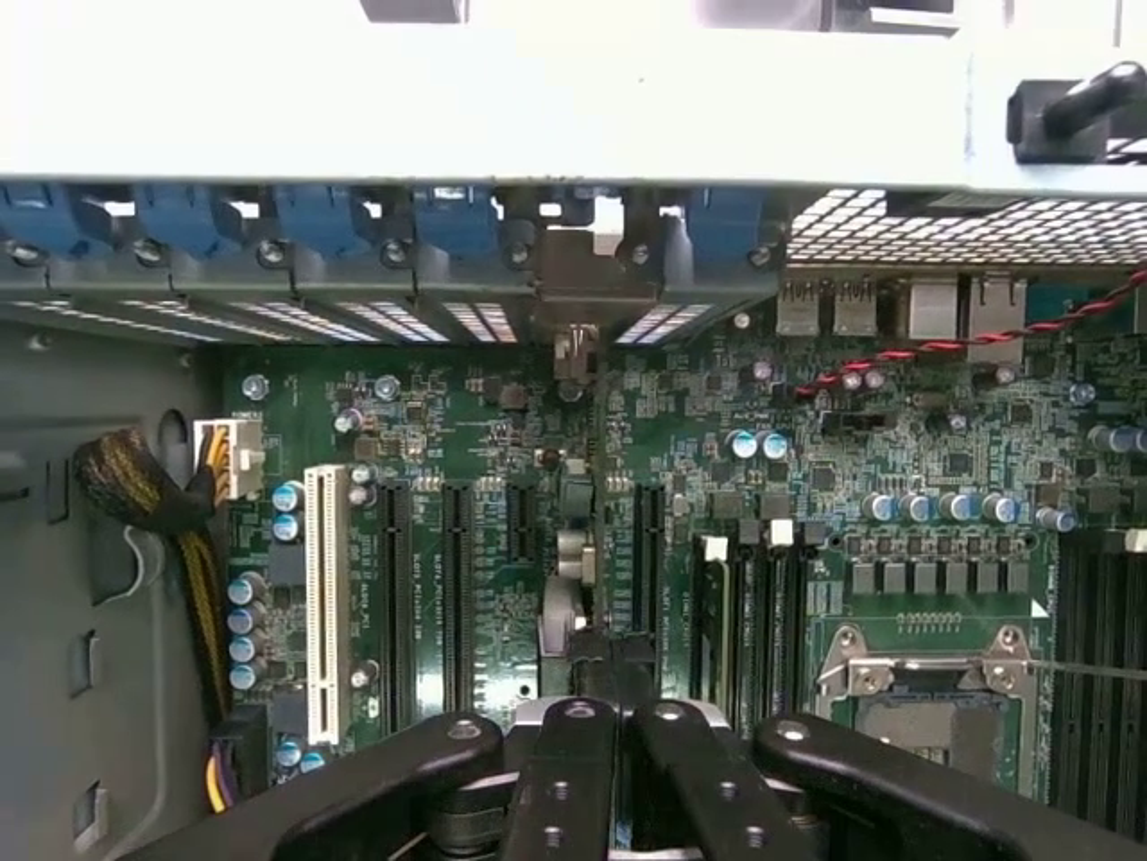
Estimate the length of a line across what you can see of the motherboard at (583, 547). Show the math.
Real size ~ 27.6 cm
Opposite edges: (232, 539), (1058, 558)
Apparent size = sqrt((1058 - 232)**2 + (558 - 539)**2) = 826 px
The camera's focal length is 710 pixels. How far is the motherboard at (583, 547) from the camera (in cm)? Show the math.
Distance = focal length * real size / apparent size = 710 * 27.6 / 826 = 23.7 cm
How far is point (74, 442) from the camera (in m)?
0.17
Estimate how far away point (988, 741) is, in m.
0.24
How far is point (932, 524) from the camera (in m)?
0.23
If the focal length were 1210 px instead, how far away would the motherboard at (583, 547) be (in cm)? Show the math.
Distance = focal length * real size / apparent size = 1210 * 27.6 / 826 = 40.4 cm
